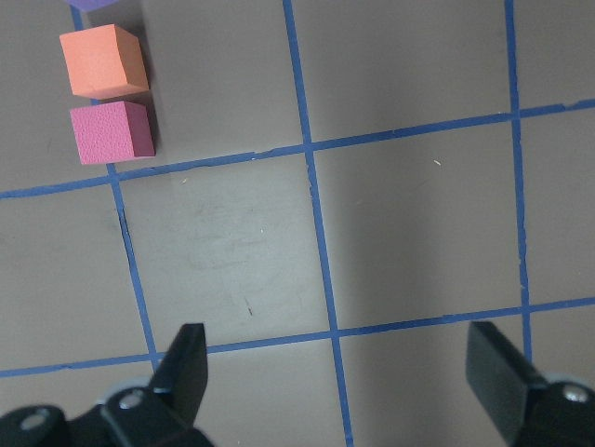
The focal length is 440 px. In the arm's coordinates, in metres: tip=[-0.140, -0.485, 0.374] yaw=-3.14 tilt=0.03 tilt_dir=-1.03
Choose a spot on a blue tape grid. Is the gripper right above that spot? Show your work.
Blue tape grid: pixel (315, 185)
Going straight down, the gripper lands at: (326, 198)
Offset right in the picture: about -0.014 m
Offset up in the picture: about 0.015 m
Picture right, in the arm's axes = (cos(yaw), sin(yaw)) = (cos(-3.14), sin(-3.14)) = (-1.000, -0.002)
Picture up, in the arm's axes = (-sin(yaw), cos(yaw)) = (0.002, -1.000)
Move = offset right * picture right + offset up * picture up = -0.014 * (-1.000, -0.002) + 0.015 * (0.002, -1.000) = (0.014, -0.015) m
New position = tip + move = (-0.140, -0.485) + (0.014, -0.015) = (-0.126, -0.500) m
Length of the move = sqrt(0.014^2 + (-0.015)^2) = 0.021 m
Lined up (within 0.02 m)? 0.021 >= 0.02, so no
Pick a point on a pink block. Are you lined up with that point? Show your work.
Pink block: pixel (112, 132)
Going straight down, the gripper lands at: (326, 198)
Offset right in the picture: about -0.227 m
Offset up in the picture: about 0.080 m
Picture right, in the arm's axes = (cos(yaw), sin(yaw)) = (cos(-3.14), sin(-3.14)) = (-1.000, -0.002)
Picture up, in the arm's axes = (-sin(yaw), cos(yaw)) = (0.002, -1.000)
Move = offset right * picture right + offset up * picture up = -0.227 * (-1.000, -0.002) + 0.080 * (0.002, -1.000) = (0.227, -0.080) m
New position = tip + move = (-0.140, -0.485) + (0.227, -0.080) = (0.087, -0.565) m
Length of the move = sqrt(0.227^2 + (-0.080)^2) = 0.241 m
Lined up (within 0.02 m)? 0.241 >= 0.02, so no
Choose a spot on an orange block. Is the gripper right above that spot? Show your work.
Orange block: pixel (103, 61)
Going straight down, the gripper lands at: (326, 198)
Offset right in the picture: about -0.231 m
Offset up in the picture: about 0.152 m
Picture right, in the arm's axes = (cos(yaw), sin(yaw)) = (cos(-3.14), sin(-3.14)) = (-1.000, -0.002)
Picture up, in the arm's axes = (-sin(yaw), cos(yaw)) = (0.002, -1.000)
Move = offset right * picture right + offset up * picture up = -0.231 * (-1.000, -0.002) + 0.152 * (0.002, -1.000) = (0.231, -0.152) m
New position = tip + move = (-0.140, -0.485) + (0.231, -0.152) = (0.091, -0.637) m
Length of the move = sqrt(0.231^2 + (-0.152)^2) = 0.277 m
Lined up (within 0.02 m)? 0.277 >= 0.02, so no
